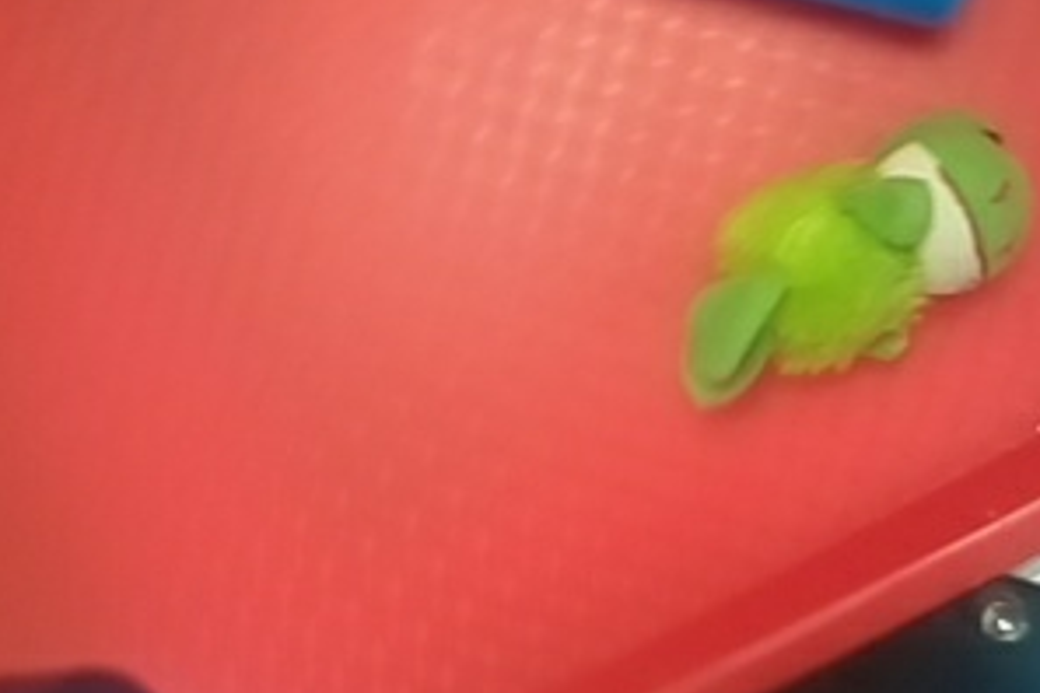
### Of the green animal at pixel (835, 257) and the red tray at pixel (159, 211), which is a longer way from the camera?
The red tray is farther.

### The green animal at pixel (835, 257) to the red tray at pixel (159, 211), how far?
About 15.3 centimetres.

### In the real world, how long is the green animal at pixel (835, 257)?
Probably 7.0 centimetres.

